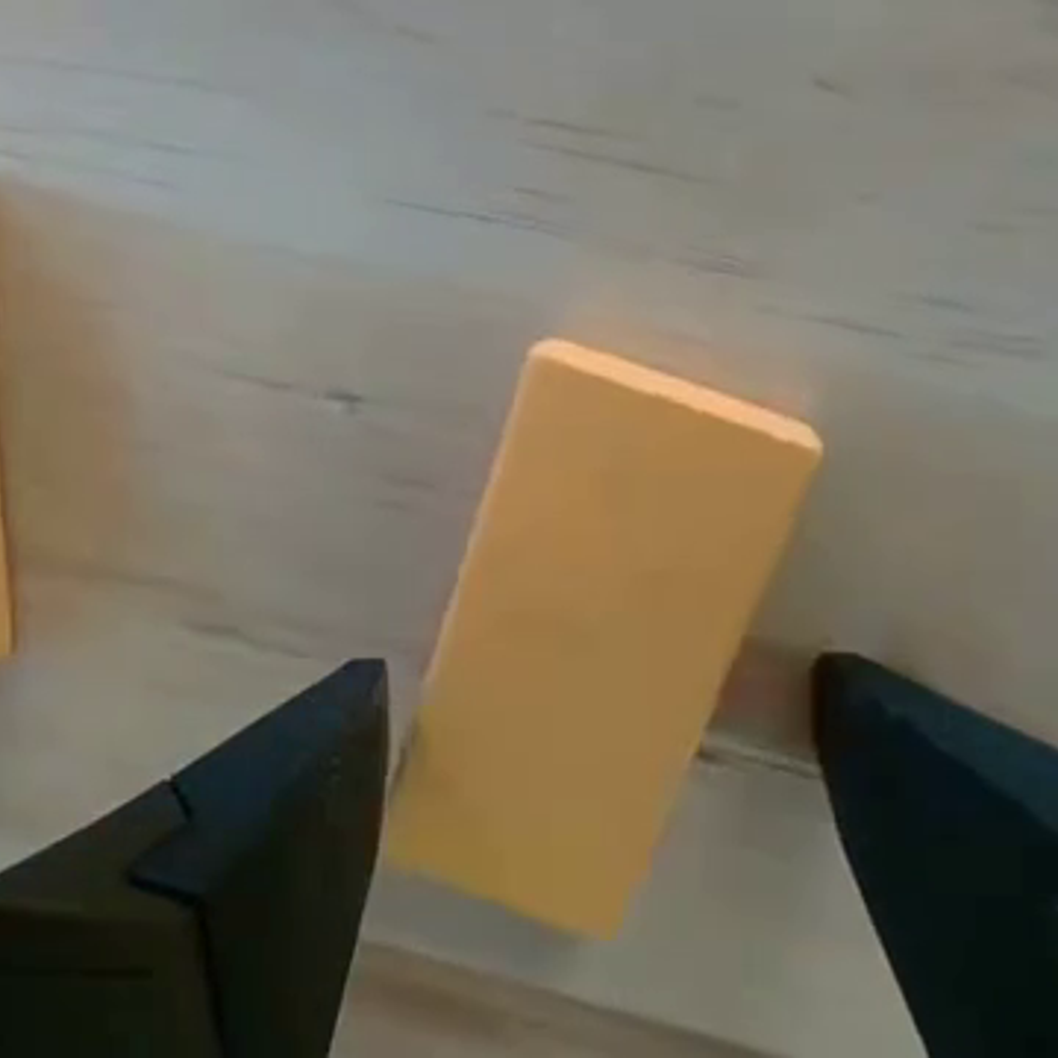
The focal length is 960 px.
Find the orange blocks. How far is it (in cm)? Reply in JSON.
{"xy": [601, 636], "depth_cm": 9.7}
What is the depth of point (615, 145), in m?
0.10
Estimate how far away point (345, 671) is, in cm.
10.2
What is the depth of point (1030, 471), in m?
0.10
